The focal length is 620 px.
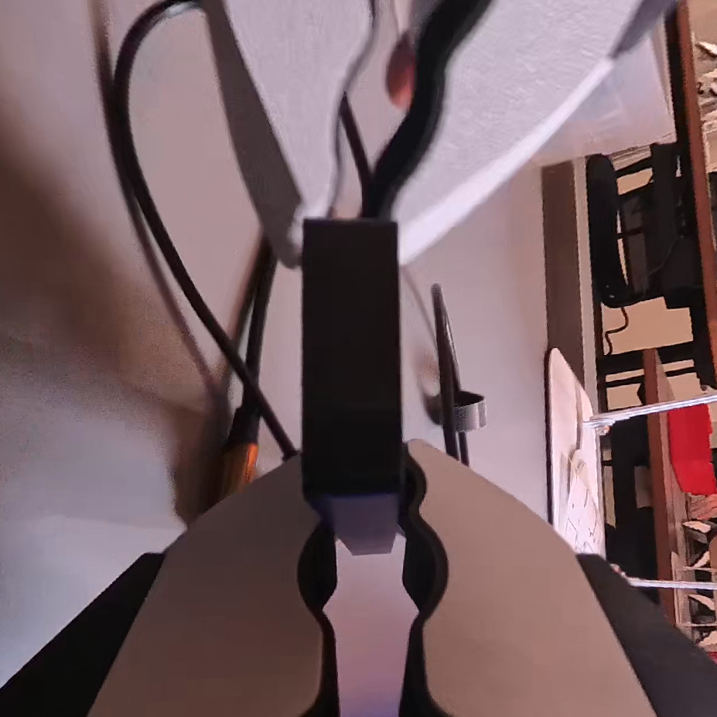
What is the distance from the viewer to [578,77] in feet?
0.35

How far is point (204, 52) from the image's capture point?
202mm

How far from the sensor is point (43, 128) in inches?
5.82

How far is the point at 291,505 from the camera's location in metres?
0.10

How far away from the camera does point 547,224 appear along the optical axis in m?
0.56

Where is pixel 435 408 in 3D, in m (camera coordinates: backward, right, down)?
(-0.300, 0.037, 0.026)

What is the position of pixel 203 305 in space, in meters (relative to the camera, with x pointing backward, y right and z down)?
(-0.170, -0.040, -0.012)

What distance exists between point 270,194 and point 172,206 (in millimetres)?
69

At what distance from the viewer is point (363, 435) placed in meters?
0.06

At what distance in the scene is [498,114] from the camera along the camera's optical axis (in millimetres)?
109

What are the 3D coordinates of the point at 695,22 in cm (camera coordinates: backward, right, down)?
(-482.1, 232.7, -223.5)

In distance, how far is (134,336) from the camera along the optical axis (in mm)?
154

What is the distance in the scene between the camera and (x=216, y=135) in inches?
7.81

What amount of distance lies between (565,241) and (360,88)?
0.39m
